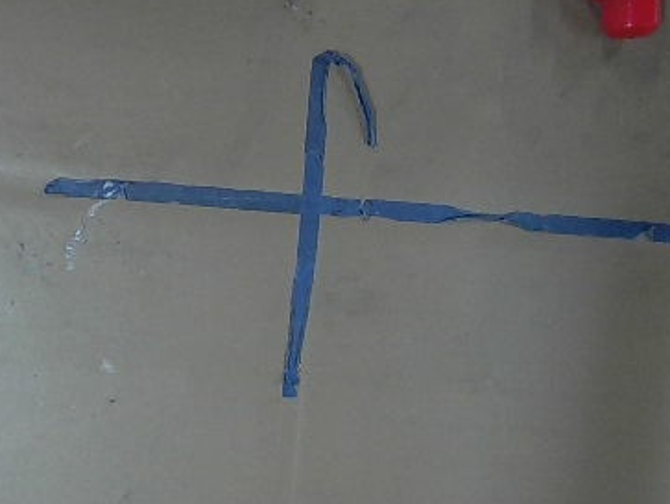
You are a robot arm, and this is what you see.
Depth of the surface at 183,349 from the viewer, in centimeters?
Relative to the camera, the surface at 183,349 sits at a depth of 43.8 cm.
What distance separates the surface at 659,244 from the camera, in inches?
The range from the camera to the surface at 659,244 is 18.6 in.
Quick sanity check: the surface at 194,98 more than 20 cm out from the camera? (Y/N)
Y.
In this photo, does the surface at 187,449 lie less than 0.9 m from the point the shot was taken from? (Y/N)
Y.
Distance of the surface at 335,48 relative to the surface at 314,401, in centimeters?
The distance separating the surface at 314,401 and the surface at 335,48 is roughly 18.1 cm.
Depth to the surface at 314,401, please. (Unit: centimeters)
In camera coordinates, the surface at 314,401 has a depth of 45.2 cm.
